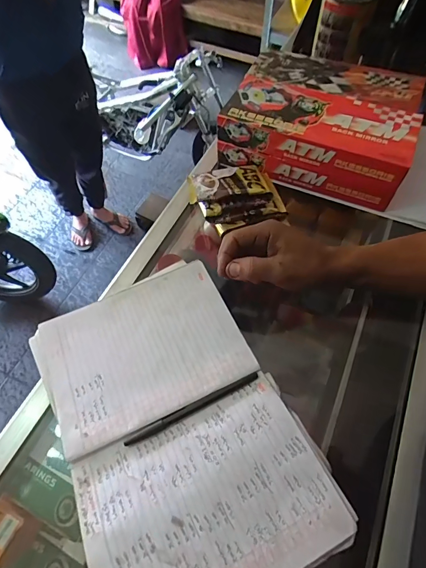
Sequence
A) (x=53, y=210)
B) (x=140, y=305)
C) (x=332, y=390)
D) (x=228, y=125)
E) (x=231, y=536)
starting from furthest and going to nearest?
1. (x=53, y=210)
2. (x=332, y=390)
3. (x=228, y=125)
4. (x=140, y=305)
5. (x=231, y=536)

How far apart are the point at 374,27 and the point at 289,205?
47.2cm

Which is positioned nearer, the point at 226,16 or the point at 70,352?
the point at 70,352

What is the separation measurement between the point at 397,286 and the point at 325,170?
18.6 centimetres

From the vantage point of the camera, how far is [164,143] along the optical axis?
148.8 cm

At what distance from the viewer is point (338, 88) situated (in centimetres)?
49.5

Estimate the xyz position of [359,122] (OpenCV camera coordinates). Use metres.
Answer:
(0.196, -0.218, 0.451)

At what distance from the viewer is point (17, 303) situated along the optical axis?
153.3cm

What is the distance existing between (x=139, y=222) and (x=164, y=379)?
4.731 feet

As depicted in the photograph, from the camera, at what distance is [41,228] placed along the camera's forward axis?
1.746 m

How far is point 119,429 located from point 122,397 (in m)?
0.031

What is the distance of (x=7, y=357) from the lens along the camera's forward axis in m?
1.431

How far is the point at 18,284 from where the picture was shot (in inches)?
57.26

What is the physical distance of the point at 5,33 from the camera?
87.7 centimetres

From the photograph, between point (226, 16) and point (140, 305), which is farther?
point (226, 16)

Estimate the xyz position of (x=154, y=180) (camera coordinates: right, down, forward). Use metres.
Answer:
(-0.332, -0.589, 1.914)

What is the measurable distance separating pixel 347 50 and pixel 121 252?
1320 mm

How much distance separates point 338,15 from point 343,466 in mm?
783

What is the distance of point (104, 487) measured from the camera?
1.050ft

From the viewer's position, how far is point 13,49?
3.005 ft

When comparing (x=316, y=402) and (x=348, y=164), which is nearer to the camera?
(x=348, y=164)

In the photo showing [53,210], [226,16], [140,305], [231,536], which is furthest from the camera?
[226,16]

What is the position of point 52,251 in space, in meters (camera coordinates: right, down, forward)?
(-0.793, -0.161, 1.675)
